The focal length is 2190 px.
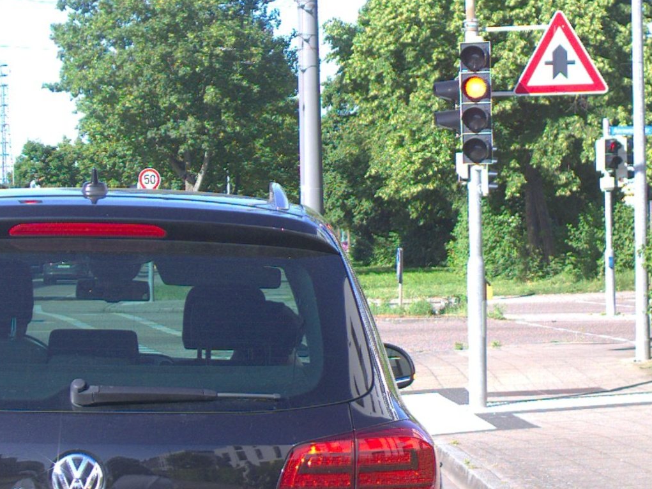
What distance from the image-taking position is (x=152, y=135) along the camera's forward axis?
71.4 metres

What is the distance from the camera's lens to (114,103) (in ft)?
222

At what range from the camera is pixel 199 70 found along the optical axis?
6685cm

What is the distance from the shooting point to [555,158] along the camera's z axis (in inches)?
1947

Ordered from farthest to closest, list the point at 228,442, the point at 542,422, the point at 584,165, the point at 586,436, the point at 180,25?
the point at 180,25 > the point at 584,165 > the point at 542,422 > the point at 586,436 > the point at 228,442

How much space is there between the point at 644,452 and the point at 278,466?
10.6 metres

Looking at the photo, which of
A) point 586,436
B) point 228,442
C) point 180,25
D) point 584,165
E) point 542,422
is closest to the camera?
point 228,442

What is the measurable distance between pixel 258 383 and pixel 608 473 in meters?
9.10

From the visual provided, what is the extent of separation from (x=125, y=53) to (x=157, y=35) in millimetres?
4279

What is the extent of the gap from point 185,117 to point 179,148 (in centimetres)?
97

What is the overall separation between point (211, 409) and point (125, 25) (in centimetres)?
6351

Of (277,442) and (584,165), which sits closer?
(277,442)

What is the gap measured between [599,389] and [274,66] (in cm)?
4621

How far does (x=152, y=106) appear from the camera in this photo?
66937 millimetres

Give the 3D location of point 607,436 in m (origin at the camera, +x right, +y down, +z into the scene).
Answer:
(2.07, 1.41, 16.23)

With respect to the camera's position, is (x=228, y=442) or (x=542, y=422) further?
(x=542, y=422)

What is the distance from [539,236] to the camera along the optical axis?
56675 millimetres

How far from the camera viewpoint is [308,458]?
4.81 meters

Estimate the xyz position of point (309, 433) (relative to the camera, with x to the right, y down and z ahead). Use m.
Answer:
(-0.04, 0.41, 4.73)

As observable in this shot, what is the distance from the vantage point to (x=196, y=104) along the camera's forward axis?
67.8 metres

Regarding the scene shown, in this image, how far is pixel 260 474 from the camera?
469cm

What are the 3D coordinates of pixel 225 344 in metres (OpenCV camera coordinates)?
(-0.22, 0.22, 4.81)

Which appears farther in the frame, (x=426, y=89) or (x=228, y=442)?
(x=426, y=89)
